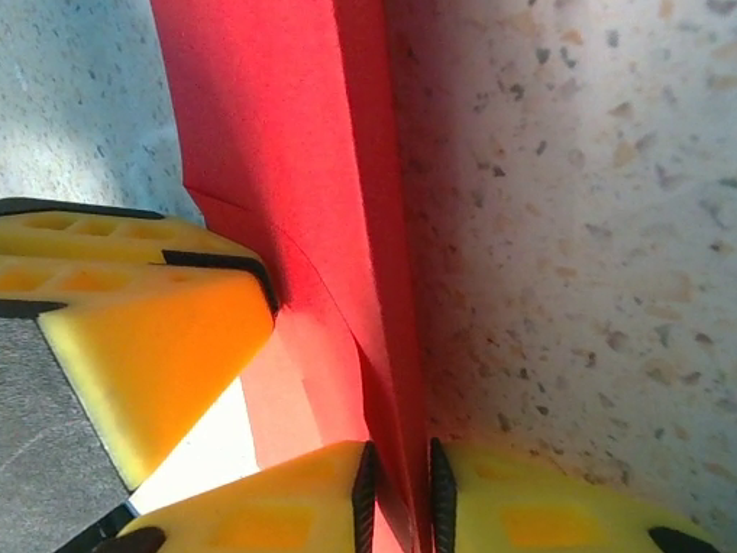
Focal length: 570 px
Who's closer to the camera, the paper at 290,152 or point 104,170?
paper at 290,152

Say whether point 54,462 is located less than 0.2 m from the camera that shot this. True or false?
true

Straight-line distance, point 414,271 to point 687,440, in m?
0.044

What distance separates point 62,330 from the camera, in m?
0.089

Work out how far point 184,54 is from the camera's viewpoint. Report lengths in m.
0.114

